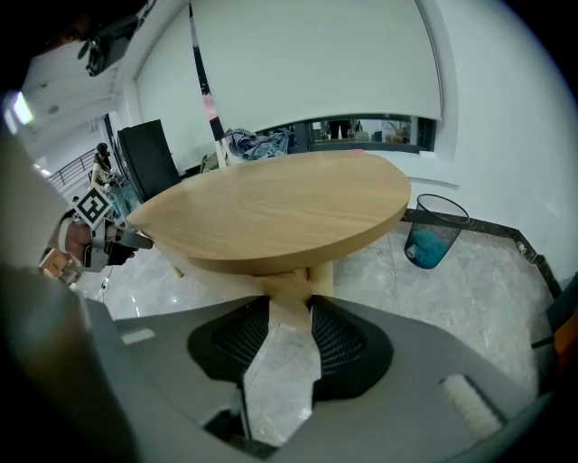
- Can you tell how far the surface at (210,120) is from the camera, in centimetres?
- about 96.7 cm
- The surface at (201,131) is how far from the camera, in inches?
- about 41.4 in
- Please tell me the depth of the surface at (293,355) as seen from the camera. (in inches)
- about 12.8 in
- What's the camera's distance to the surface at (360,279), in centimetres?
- about 50.1 cm
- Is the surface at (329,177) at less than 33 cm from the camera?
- yes
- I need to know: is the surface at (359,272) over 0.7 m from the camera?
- no
